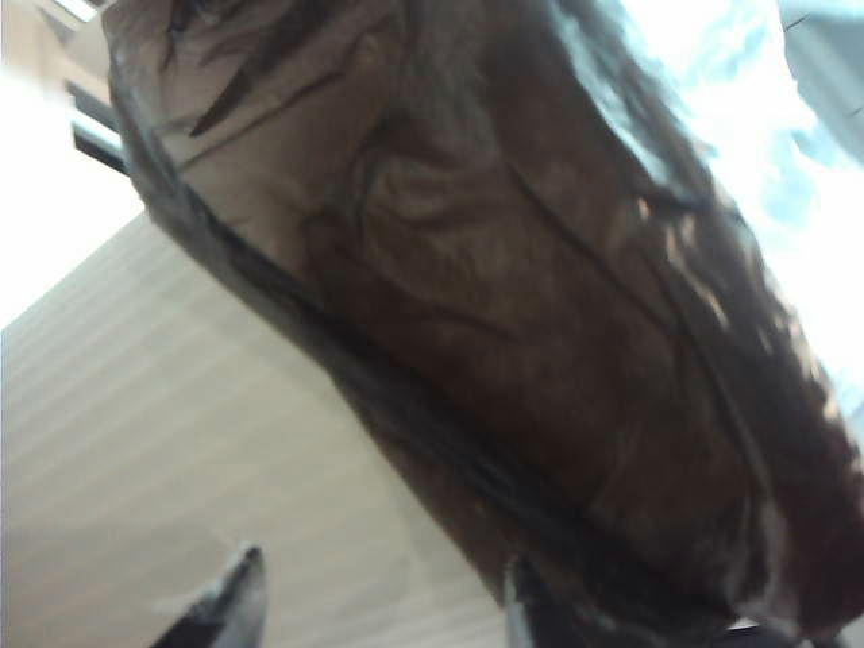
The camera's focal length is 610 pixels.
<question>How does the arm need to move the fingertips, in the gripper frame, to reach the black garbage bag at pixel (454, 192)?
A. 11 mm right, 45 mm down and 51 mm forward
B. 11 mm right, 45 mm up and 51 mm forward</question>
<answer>B.</answer>
